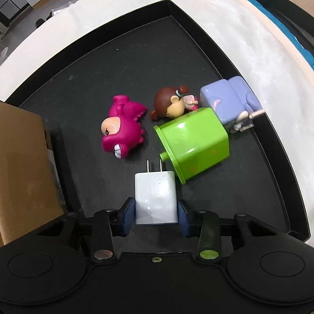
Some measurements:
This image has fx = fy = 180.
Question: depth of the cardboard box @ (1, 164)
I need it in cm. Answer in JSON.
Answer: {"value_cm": 10.7}

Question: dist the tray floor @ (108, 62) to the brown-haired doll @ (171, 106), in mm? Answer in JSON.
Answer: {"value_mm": 138}

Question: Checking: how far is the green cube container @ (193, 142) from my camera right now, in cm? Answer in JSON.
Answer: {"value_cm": 13.2}

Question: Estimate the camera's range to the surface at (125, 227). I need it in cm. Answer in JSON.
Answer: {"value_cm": 9.5}

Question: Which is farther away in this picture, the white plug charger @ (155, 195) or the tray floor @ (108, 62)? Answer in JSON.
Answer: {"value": "tray floor"}

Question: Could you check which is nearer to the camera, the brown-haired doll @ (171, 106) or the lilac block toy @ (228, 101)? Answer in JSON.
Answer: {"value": "lilac block toy"}

